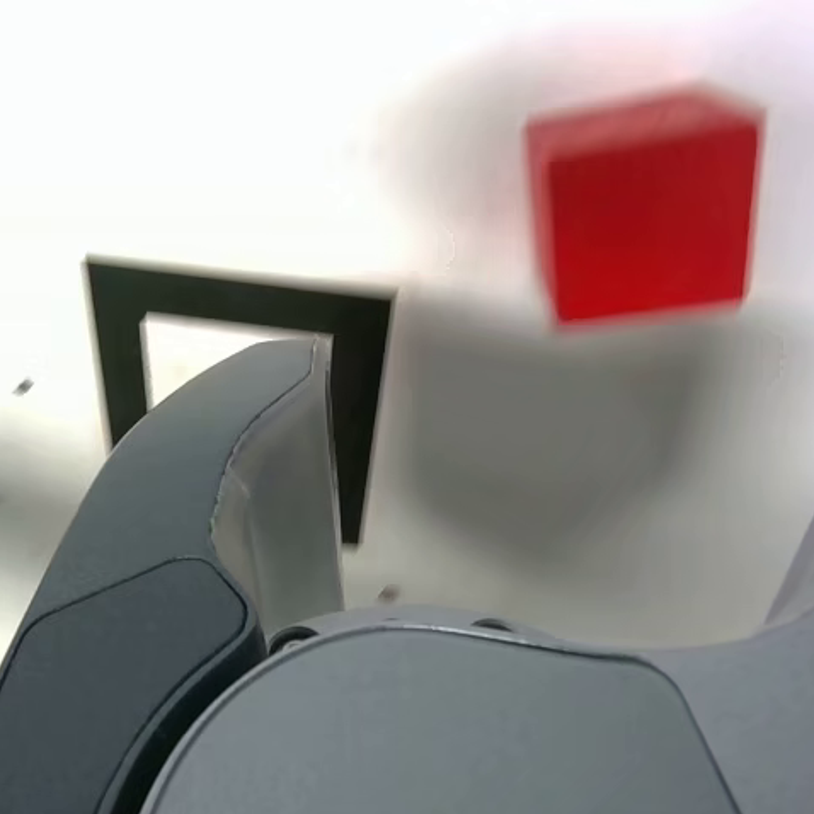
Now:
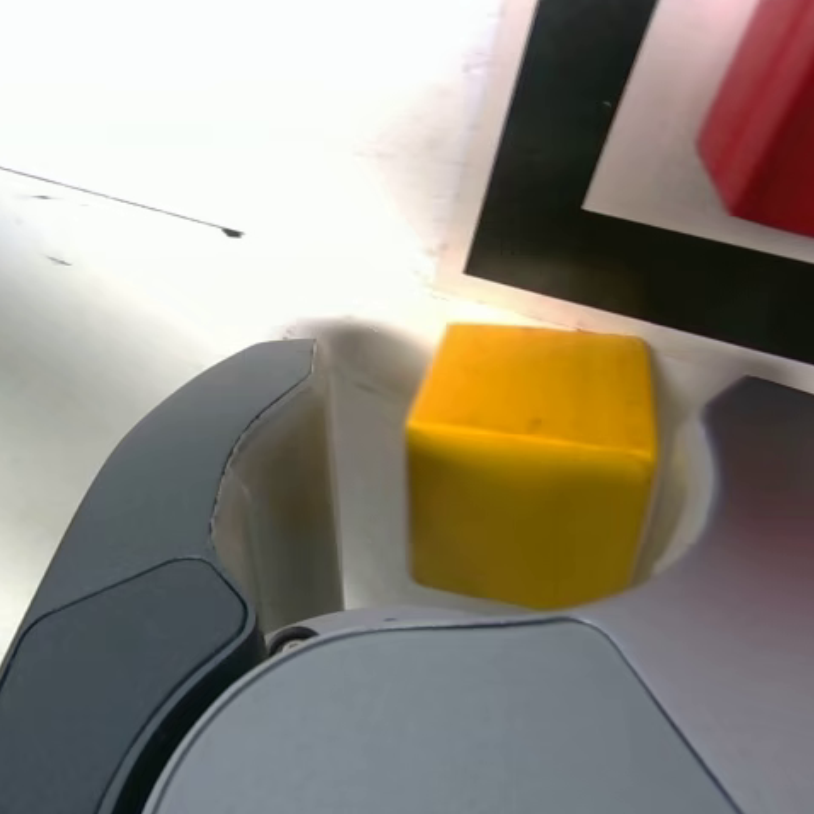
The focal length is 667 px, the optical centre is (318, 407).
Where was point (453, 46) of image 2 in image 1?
[76, 423]
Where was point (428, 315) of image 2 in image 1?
hidden
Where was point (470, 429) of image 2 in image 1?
hidden
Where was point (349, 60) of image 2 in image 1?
[32, 428]
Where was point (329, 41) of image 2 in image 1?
[20, 422]
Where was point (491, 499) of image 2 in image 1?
hidden
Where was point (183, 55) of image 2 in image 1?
out of view
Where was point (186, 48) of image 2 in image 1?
out of view
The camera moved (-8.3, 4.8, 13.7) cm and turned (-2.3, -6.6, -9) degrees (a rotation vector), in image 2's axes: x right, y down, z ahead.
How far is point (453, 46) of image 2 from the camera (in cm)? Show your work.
Same point in image 1: (76, 423)
Lens distortion: small
Corrected for the turn = (76, 423) rotated by (2.3, 6.6, 9) degrees = (162, 365)
Disparity in y = 365 − 46 = 319 px
Pixels from centre = 365 − 407 = -42 px
Depth = (focal length × move down − pixels from centre × move ahead) ÷ disparity = (667 × 4.8 − (-42) × 13.7) ÷ 319 = (3201.6 − (-575.4)) ÷ 319 = 3777 ÷ 319 = 11.8 cm
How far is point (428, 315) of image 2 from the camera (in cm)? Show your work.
Same point in image 1: hidden, so can't triangulate
Depth by eye ≈ 14.6 cm
